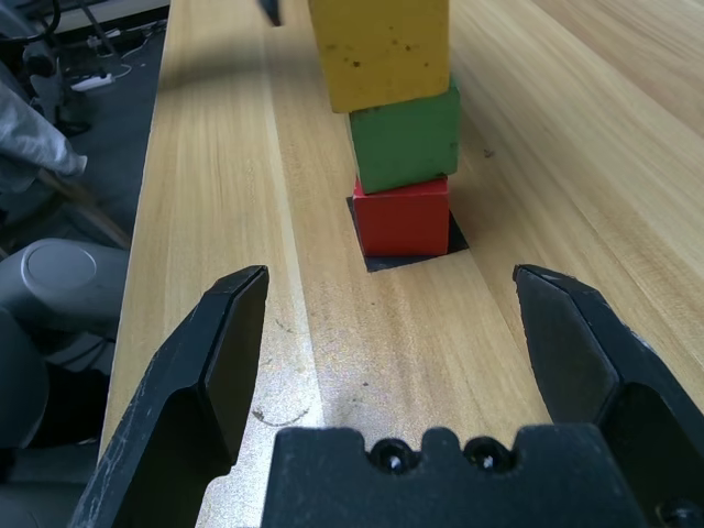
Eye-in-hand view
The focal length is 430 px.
What is the range offset of point (496, 166) behind point (568, 315)?
Roughly 14.2 centimeters.
What is the range offset of point (15, 274) behind point (633, 66)?
Roughly 12.0 centimeters.
What is the range offset of point (209, 264) behind point (668, 480)?
Roughly 15.5 centimeters.
How far back from the lens is point (419, 409)?
Roughly 16.2 centimeters.
Could you tell me how far apart point (496, 166) and point (15, 274) really are?
Roughly 42.2 centimeters.
I'd like to know the distance between point (209, 264) and point (419, 409).
Roughly 12.8 centimeters.
